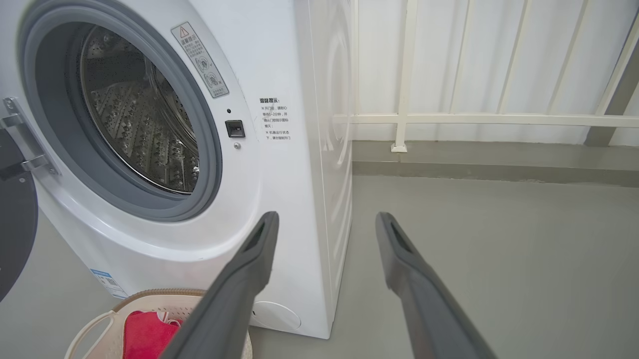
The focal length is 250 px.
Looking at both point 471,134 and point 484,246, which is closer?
point 484,246

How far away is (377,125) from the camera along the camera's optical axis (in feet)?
3.981

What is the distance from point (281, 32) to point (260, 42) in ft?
0.076

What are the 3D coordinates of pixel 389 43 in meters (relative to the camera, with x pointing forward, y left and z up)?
(1.004, -0.297, 0.652)

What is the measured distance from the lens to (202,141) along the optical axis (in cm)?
32.2

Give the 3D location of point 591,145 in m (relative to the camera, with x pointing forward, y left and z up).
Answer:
(1.022, -1.216, 0.242)

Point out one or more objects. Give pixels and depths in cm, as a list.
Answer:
- white railing (474,119): 105.9 cm

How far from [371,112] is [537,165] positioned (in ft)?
2.386

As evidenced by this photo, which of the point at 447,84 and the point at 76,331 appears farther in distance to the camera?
the point at 447,84

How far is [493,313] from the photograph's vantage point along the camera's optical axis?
541mm

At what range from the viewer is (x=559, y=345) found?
0.464m

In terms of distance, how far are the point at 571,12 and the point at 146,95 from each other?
147.6cm

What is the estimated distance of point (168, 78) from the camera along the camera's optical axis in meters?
0.283

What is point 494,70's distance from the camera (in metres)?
0.978

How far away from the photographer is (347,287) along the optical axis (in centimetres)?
63.8

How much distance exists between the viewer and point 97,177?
431mm

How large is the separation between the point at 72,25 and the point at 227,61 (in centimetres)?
26.1

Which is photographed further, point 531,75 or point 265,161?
point 531,75
